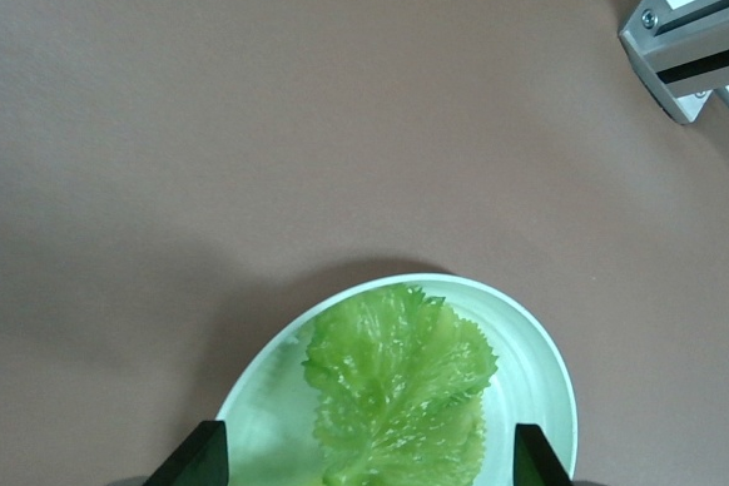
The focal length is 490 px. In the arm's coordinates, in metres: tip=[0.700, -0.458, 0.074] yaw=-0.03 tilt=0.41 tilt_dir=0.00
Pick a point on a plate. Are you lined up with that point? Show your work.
Plate: at (267, 408)
Going straight down, the gripper lands at: (327, 398)
Gap right in the image ~ -0.025 m
Gap up in the image ~ -0.004 m
Image right, in the arm's axes = (cos(yaw), sin(yaw)) = (cos(-0.03), sin(-0.03)) = (1.000, -0.030)
Image up, in the arm's axes = (-sin(yaw), cos(yaw)) = (0.030, 1.000)
Move = gap right * image right + gap up * image up = -0.025 * (1.000, -0.030) + (-0.004) * (0.030, 1.000) = (-0.025, -0.003) m
Goal = tip + move = (0.700, -0.458) + (-0.025, -0.003) = (0.675, -0.461) m
Length of the move = sqrt((-0.025)**2 + (-0.003)**2) = 0.025 m
Lined up (within 0.02 m)? 0.025 >= 0.02, so no
